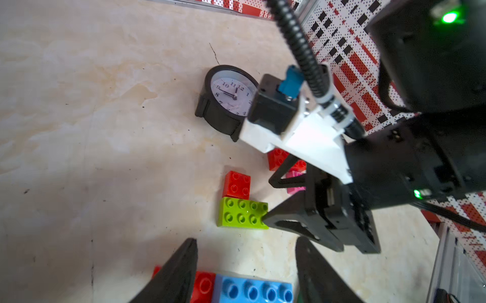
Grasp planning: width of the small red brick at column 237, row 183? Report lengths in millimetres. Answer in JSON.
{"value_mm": 35}
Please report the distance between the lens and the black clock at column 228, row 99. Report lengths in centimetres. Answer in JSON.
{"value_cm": 27.2}
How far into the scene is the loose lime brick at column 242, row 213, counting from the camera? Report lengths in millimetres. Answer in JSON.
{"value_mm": 214}
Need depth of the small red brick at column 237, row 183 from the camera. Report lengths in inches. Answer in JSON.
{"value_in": 8.9}
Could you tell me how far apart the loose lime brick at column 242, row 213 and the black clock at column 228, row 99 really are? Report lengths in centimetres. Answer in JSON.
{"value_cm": 16.2}
